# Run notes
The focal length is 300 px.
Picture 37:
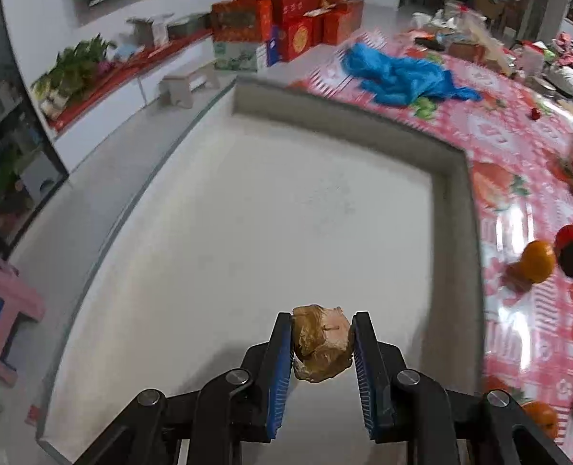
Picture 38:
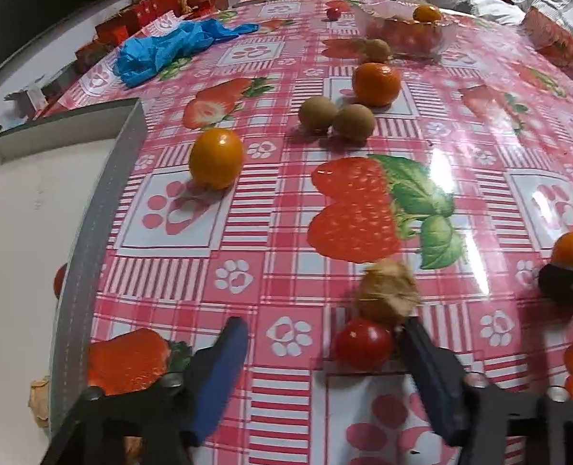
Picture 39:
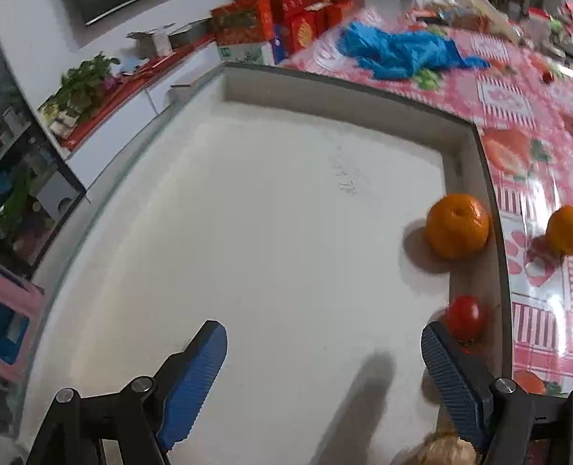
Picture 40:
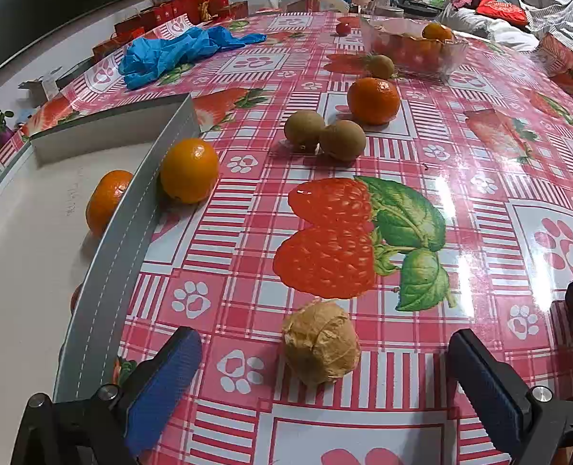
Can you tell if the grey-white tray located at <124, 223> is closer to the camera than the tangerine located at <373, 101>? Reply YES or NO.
YES
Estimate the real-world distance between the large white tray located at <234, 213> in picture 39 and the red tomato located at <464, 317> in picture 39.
It comes to 13 centimeters.
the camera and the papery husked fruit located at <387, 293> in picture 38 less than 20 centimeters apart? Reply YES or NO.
YES
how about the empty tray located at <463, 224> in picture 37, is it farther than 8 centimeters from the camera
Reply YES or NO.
YES
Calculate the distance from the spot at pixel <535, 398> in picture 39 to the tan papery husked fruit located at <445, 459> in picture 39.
Roughly 5 centimeters.
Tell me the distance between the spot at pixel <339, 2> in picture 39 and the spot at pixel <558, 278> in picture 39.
~260 centimeters
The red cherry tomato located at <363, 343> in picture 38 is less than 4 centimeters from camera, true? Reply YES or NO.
NO
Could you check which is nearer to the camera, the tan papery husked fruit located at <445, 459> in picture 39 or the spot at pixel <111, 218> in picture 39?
The tan papery husked fruit located at <445, 459> in picture 39 is closer to the camera.
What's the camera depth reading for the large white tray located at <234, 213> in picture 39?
Depth: 17 centimeters.
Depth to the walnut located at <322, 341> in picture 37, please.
10 centimeters from the camera.
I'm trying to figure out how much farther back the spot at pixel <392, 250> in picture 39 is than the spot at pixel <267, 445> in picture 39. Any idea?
By about 5 centimeters.
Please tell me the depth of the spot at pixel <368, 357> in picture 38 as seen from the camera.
It's 10 centimeters away.
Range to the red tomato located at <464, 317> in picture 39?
It's about 12 centimeters away.
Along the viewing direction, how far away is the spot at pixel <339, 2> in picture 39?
It's roughly 187 centimeters from the lens.
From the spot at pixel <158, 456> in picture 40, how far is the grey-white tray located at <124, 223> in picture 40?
10 centimeters
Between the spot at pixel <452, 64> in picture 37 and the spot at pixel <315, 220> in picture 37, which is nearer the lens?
The spot at pixel <315, 220> in picture 37, it seems.
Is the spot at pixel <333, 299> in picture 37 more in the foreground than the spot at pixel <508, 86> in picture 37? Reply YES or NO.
YES
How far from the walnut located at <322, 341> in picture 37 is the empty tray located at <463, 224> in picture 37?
Around 16 centimeters.
